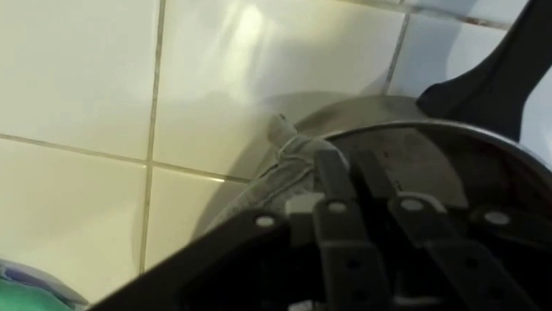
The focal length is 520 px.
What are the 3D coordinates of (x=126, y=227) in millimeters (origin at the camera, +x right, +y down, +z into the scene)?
(-88, 42, 304)

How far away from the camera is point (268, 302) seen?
0.126 metres

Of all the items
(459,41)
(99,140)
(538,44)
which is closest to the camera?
(538,44)

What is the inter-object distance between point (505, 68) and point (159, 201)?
0.190 meters

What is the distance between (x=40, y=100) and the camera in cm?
26.8

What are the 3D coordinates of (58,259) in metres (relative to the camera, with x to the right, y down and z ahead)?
(-0.134, 0.064, 0.319)

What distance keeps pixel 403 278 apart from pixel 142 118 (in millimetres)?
184

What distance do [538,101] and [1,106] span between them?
0.898 ft

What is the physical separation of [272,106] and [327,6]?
0.057m

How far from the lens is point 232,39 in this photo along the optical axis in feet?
0.812

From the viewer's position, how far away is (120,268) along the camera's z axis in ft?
1.048

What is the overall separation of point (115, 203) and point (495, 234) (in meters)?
0.227

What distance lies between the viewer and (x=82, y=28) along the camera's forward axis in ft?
0.815

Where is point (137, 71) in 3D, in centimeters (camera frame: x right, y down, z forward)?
(-7.0, -4.3, 25.8)

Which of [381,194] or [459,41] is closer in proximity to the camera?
[381,194]

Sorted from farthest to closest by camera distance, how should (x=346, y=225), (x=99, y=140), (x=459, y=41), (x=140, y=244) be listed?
(x=140, y=244)
(x=99, y=140)
(x=459, y=41)
(x=346, y=225)

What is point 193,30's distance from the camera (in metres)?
0.246

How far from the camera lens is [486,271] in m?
0.099

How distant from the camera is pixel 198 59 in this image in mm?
253

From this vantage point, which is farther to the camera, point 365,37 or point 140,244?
point 140,244

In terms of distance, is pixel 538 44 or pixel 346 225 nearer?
pixel 346 225

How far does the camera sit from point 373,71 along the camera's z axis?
25.2 centimetres

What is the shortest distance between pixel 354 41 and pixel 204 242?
16.0 centimetres
